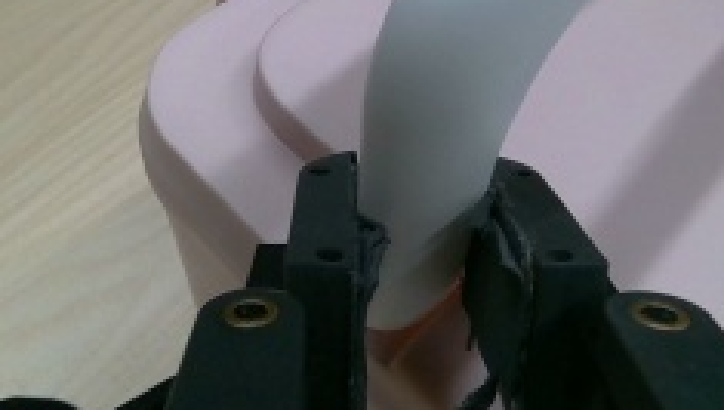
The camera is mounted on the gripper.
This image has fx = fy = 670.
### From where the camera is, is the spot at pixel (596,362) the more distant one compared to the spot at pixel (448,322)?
Nope

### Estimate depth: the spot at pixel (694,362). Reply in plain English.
It's about 63mm away.

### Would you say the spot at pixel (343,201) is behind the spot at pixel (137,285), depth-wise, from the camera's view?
Nope

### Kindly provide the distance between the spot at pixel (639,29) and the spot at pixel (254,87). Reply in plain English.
Looks like 91mm.

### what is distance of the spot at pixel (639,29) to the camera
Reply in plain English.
Looks like 156mm.

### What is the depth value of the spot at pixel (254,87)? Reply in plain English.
I'd estimate 137mm.

